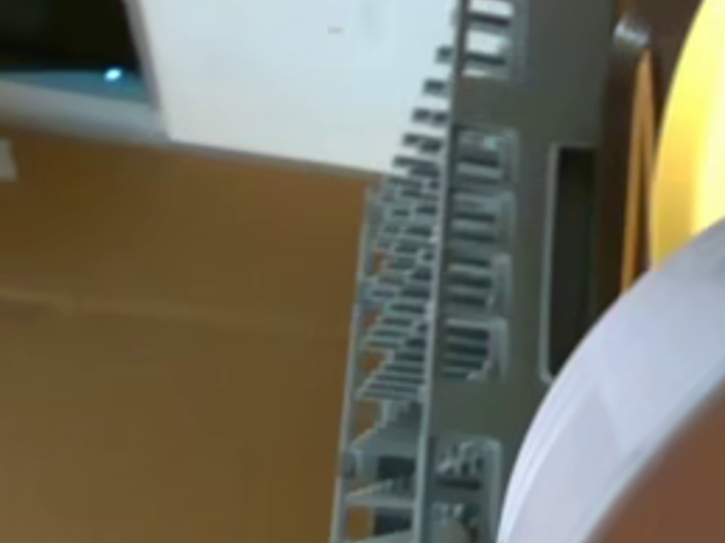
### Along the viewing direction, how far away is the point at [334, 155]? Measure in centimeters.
119.8 cm

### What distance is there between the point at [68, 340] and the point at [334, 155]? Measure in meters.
0.397 m

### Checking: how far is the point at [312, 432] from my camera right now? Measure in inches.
45.0 in

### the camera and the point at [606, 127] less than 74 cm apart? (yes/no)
yes

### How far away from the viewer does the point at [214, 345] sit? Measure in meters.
1.156 m

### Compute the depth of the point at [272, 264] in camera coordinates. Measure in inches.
46.8 in

